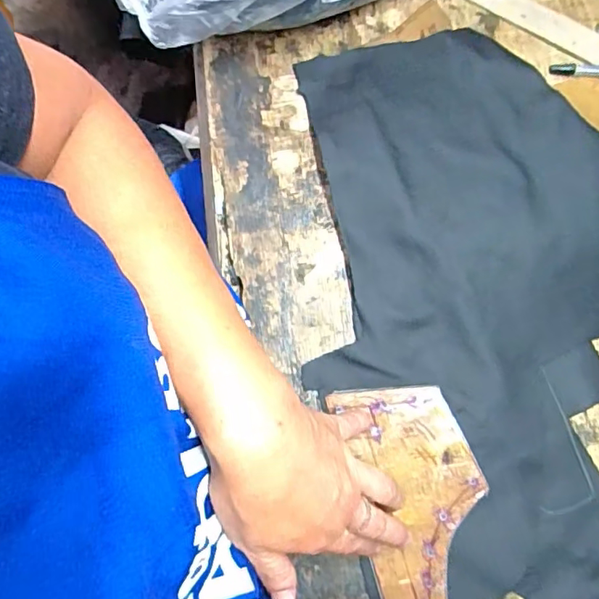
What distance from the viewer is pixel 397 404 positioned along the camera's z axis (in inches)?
13.94

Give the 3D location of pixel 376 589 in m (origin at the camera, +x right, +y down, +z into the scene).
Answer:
(0.047, 0.179, 0.342)

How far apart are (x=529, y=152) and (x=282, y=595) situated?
1.036ft

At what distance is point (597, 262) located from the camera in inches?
14.25

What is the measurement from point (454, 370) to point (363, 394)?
0.06 m

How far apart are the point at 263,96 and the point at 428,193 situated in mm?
140

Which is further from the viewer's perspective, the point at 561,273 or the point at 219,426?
the point at 561,273

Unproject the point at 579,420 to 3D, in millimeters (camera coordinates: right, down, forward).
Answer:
(182, 78, 360)

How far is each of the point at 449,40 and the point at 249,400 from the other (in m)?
0.31

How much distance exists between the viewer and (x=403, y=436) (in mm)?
353

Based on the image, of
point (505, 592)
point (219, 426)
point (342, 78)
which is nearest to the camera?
point (219, 426)

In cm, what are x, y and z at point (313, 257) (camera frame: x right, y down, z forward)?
(1.0, -2.9, 37.3)

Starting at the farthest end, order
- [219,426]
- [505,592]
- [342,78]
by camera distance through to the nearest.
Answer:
[342,78] > [505,592] > [219,426]

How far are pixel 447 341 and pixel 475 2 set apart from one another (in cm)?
26.0

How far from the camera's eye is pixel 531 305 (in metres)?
0.36

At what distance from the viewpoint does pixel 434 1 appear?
40.1cm

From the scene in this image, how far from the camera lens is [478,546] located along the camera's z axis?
0.34 metres

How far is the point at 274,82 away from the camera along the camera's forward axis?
1.274ft

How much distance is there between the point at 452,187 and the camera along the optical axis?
1.196 ft

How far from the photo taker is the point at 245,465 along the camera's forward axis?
243mm

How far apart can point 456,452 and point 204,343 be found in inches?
7.55

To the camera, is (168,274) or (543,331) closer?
(168,274)
